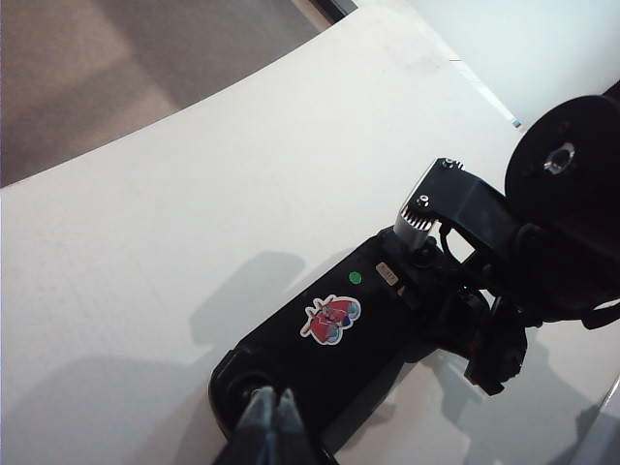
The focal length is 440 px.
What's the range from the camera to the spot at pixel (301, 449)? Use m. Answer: 0.078 m
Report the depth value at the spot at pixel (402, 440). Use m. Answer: 0.328 m
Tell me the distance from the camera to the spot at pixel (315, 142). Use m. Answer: 0.420 m
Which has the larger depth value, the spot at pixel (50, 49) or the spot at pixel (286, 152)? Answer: the spot at pixel (50, 49)
